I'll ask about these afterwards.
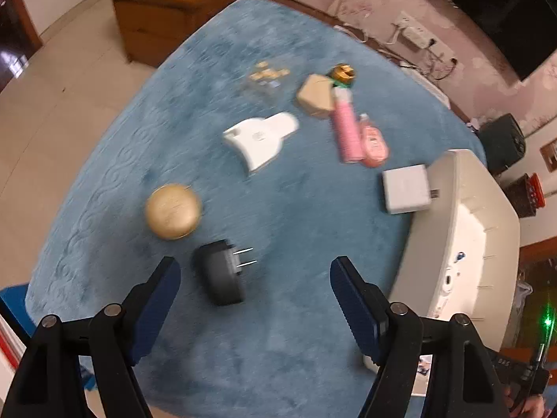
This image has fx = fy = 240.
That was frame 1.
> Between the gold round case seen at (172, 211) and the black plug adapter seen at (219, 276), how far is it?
74 mm.
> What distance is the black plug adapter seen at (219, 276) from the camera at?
201 mm.
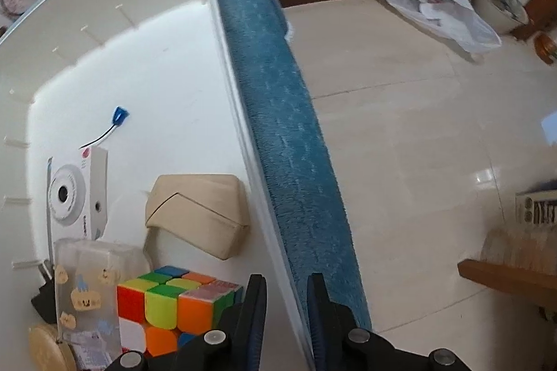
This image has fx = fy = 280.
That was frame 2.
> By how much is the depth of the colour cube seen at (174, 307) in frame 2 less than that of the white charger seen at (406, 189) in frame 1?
132 mm.
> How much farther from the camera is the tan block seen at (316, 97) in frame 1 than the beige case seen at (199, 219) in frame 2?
131 mm.
